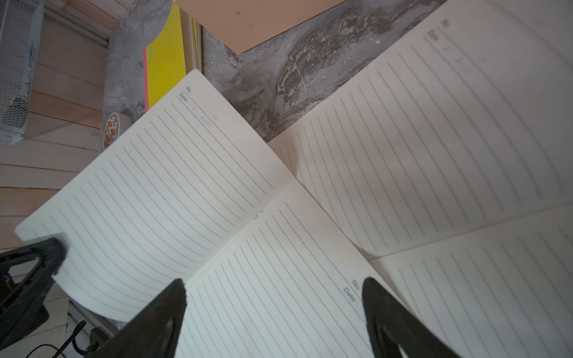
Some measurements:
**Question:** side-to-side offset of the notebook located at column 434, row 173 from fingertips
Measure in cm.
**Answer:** Just about 11.3 cm to the right.

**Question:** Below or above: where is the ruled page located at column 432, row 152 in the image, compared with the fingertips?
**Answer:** In the image, the ruled page located at column 432, row 152 is above the fingertips.

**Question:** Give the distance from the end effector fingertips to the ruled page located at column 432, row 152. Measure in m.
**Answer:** Around 0.140 m to the ruled page located at column 432, row 152.

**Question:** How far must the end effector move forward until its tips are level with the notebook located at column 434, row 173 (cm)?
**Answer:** About 6.7 cm.

